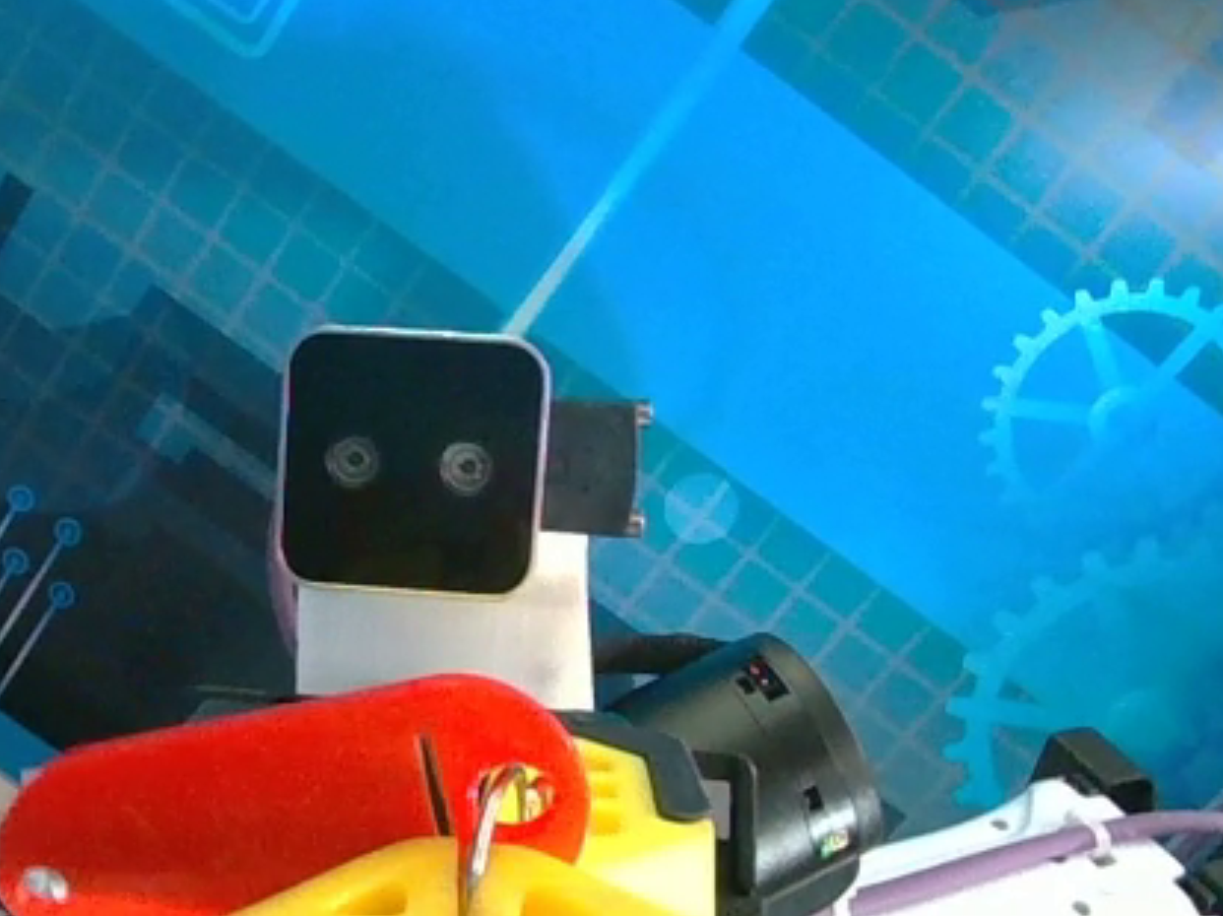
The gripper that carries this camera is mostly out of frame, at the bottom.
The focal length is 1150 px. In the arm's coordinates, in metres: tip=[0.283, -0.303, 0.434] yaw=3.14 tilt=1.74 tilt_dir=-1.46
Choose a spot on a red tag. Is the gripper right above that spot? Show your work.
Red tag: at (273, 805)
Going straight down, the gripper lands: below the image
Error right in the image ≈ -0.015 m
Error up in the image ≈ 0.014 m
Image right, in the arm's axes = (cos(yaw), sin(yaw)) = (cos(3.14), sin(3.14)) = (-1.000, 0.002)
Image up, in the arm's axes = (-sin(yaw), cos(yaw)) = (-0.002, -1.000)
Move = error right × image right + error up × image up = -0.015 × (-1.000, 0.002) + 0.014 × (-0.002, -1.000) = (0.015, -0.014) m
New position = tip + move = (0.283, -0.303) + (0.015, -0.014) = (0.298, -0.317) m
Length of the move = √(0.015² + (-0.014)²) = 0.021 m
Lined up (within 0.02 m)? 0.021 ≥ 0.02, so no
